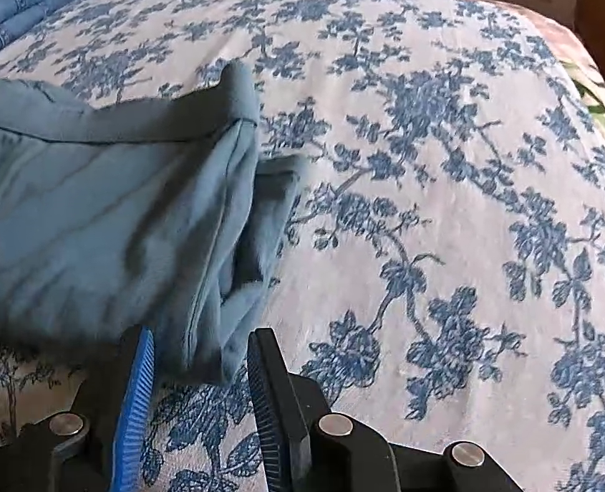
The estimated depth of the point at x=362, y=29 from the camera is 34.1 cm.
The depth at the point at x=26, y=54 is 34.9 cm.
The 3D distance between the point at x=362, y=29 and the point at x=288, y=490 comes to 35.1 cm.
The estimated depth of the point at x=288, y=490 from the camera is 7.2 cm.
Relative to the camera, the point at x=435, y=381 sits at a depth of 15.2 cm.
Seen from the camera, the point at x=175, y=440 lies at a depth of 13.5 cm.
